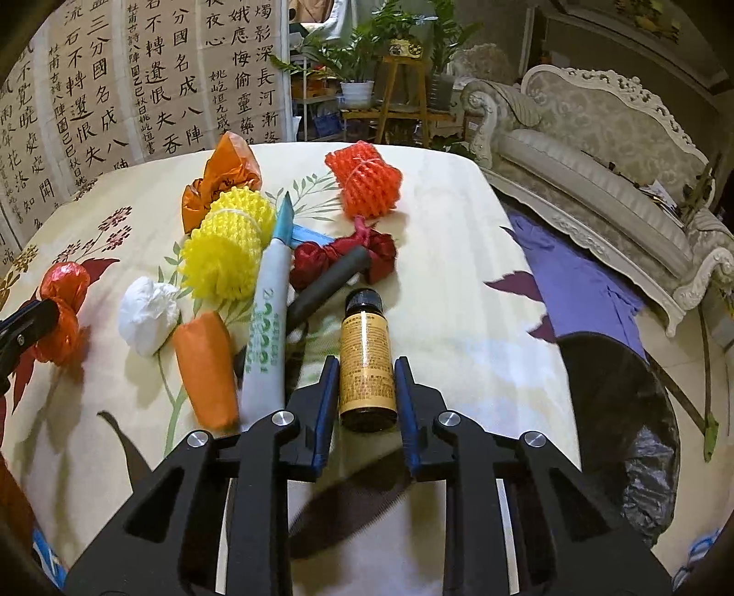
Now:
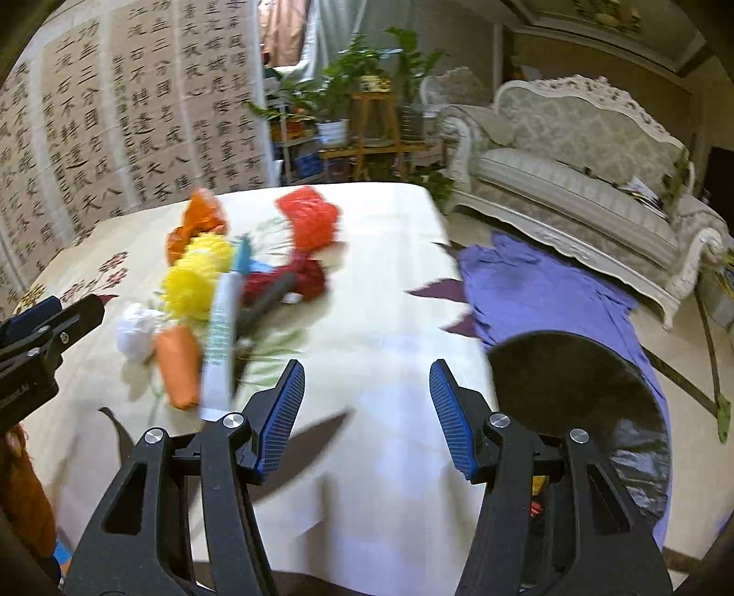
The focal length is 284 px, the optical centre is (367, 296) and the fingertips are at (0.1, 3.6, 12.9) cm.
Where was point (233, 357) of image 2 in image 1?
[284, 357]
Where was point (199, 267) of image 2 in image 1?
[232, 232]
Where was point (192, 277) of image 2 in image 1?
[222, 244]
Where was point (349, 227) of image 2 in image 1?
[408, 196]
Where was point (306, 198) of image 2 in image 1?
[366, 157]
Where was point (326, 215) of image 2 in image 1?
[389, 180]
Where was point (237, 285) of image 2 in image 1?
[286, 260]
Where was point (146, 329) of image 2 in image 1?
[158, 312]
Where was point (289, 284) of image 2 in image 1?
[359, 263]
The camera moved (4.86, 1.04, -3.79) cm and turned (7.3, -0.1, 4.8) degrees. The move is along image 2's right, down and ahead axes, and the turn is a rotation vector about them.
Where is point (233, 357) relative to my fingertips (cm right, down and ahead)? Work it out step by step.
Same point in image 1: (284, 357)
Lens distortion: too large to triangulate
Depth: about 17.3 cm
Right of the camera: about -9.0 cm
Down from the camera: about 4.1 cm
Offset = (right, down, depth) - fingertips = (-9.0, 4.1, 17.3) - (0.1, 3.6, 12.9) = (-9.1, 0.5, 4.4) cm
Would closing now pinch that exact spot? no
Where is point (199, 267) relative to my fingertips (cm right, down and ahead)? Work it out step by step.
Same point in image 1: (232, 232)
Lens distortion: too large to triangulate
Depth: about 18.0 cm
Right of the camera: about -12.3 cm
Down from the camera: about -2.1 cm
Offset = (right, down, depth) - fingertips = (-12.3, -2.1, 18.0) - (0.1, 3.6, 12.9) = (-12.4, -5.7, 5.1) cm
Would closing now pinch that exact spot? no
